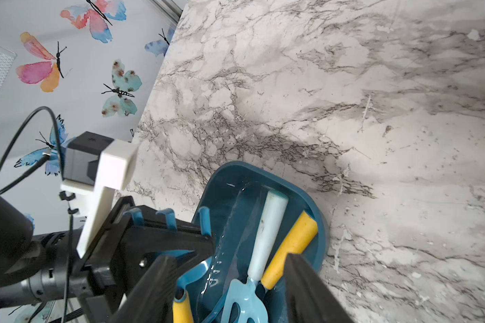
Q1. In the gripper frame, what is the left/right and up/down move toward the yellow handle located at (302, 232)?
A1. 8.2 centimeters to the right; 11.2 centimeters down

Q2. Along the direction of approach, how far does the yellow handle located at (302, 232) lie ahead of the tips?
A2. 12.4 centimeters

